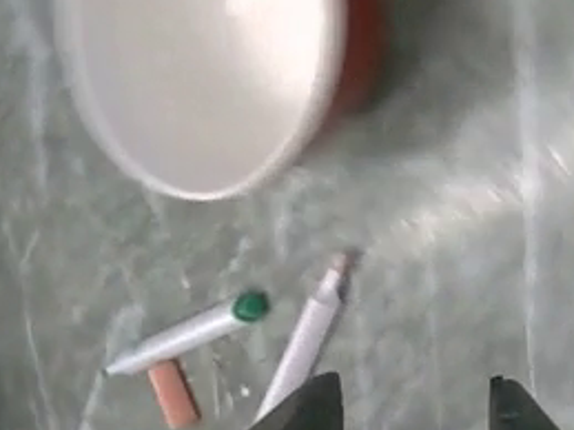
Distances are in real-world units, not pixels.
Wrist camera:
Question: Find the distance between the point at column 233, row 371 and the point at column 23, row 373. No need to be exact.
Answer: roughly 7 inches

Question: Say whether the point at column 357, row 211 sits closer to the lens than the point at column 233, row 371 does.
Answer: yes

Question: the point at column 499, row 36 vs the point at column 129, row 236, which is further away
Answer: the point at column 129, row 236

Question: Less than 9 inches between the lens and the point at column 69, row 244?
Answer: no

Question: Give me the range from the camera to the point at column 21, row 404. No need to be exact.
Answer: roughly 20 inches

